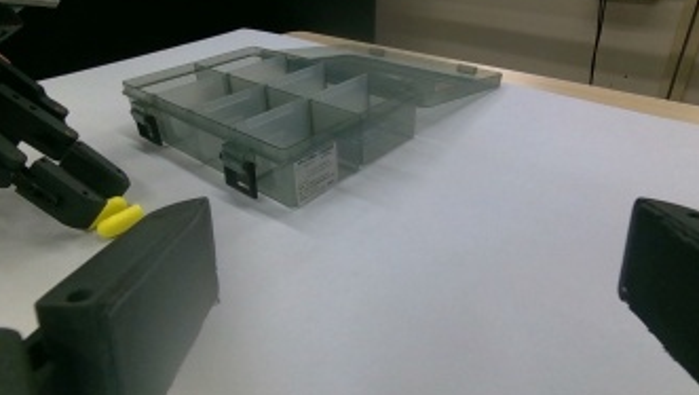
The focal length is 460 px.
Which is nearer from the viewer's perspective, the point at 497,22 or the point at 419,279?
the point at 419,279

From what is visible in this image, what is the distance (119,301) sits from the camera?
0.06 metres

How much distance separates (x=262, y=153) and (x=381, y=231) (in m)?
0.08

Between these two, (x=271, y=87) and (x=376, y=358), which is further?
(x=271, y=87)

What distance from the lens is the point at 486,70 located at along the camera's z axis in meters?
0.49

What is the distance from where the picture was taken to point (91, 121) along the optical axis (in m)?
0.41

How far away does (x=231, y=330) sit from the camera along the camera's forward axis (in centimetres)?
20.2

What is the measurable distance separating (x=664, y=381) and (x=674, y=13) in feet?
4.50

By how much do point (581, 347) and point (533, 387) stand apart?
30mm

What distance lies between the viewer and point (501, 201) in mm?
270

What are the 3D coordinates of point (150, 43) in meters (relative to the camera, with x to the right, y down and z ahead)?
(-0.342, -0.268, 0.806)

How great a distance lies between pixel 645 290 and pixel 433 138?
0.881 ft

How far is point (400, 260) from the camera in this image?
9.13 inches

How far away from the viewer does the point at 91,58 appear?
74.2 cm

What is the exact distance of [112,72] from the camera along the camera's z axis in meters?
0.53

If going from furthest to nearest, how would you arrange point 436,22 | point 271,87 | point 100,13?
point 436,22 > point 100,13 > point 271,87

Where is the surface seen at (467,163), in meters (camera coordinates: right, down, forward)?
(0.081, -0.023, 0.310)
